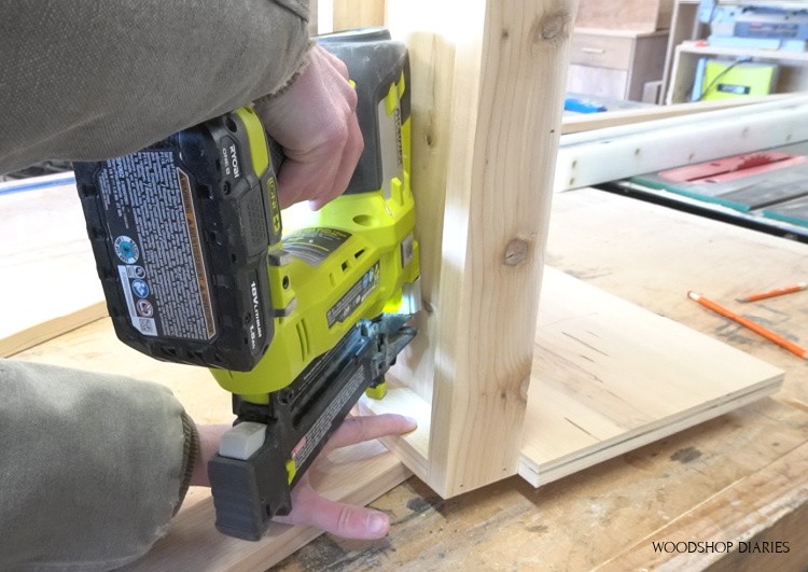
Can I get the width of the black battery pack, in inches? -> approx. 3.4 inches
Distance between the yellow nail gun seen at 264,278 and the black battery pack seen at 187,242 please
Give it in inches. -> approx. 1.8 inches
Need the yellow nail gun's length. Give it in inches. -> approx. 10.3 inches
